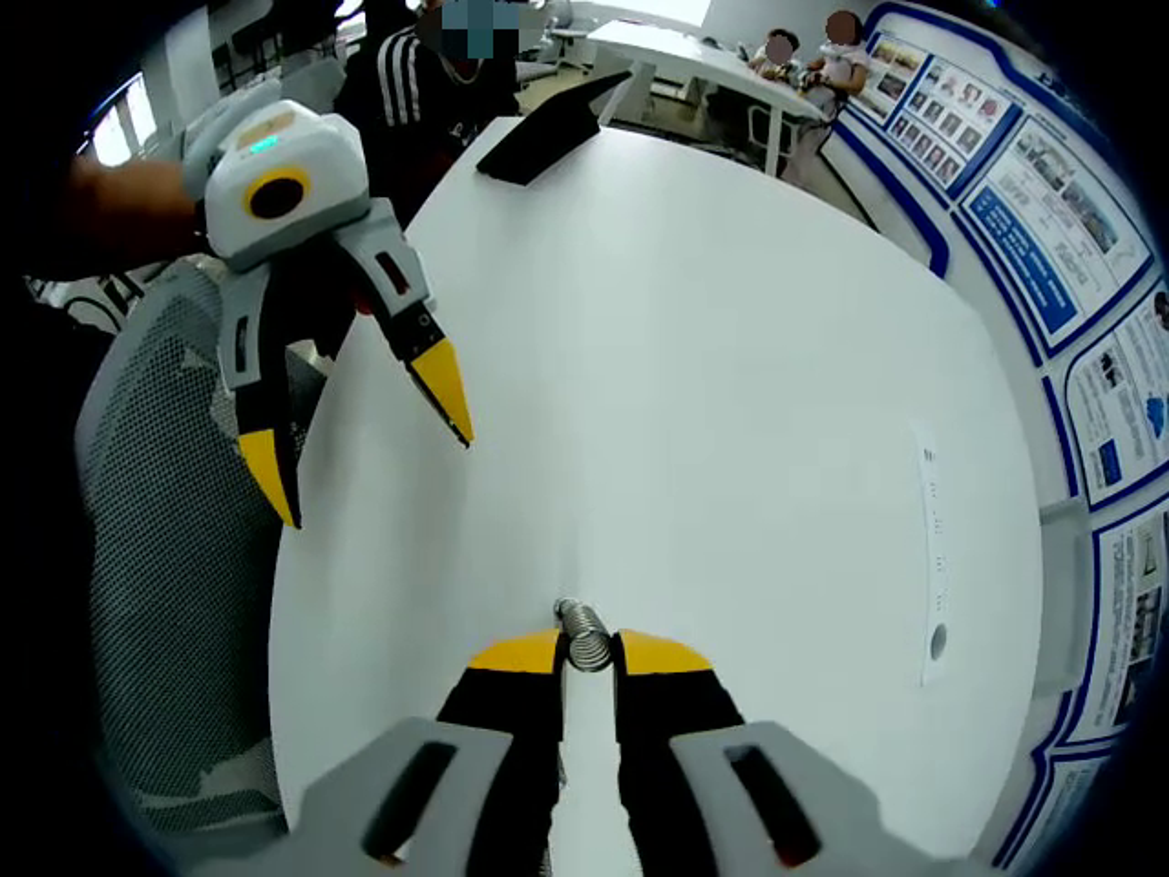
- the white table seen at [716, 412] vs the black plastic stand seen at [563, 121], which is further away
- The black plastic stand, by depth.
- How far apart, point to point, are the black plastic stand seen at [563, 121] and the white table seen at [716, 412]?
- Around 42.2cm, point to point.
